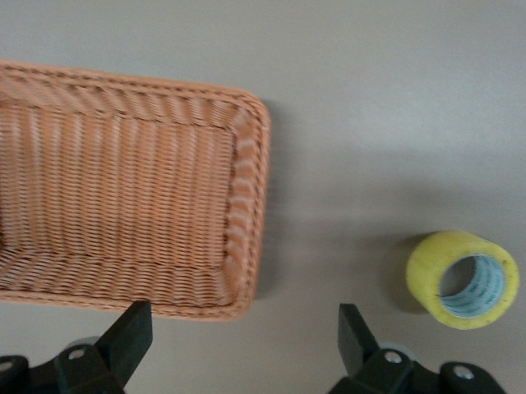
Prompt: Which way should the gripper move sideways to bump into the tape, right or left, from the camera's view?
1: left 2: right
Response: 2

Prompt: Suppose someone nudged the tape farther from the gripper. In the camera's view, would it shift right or left?
1: left 2: right
Response: 2

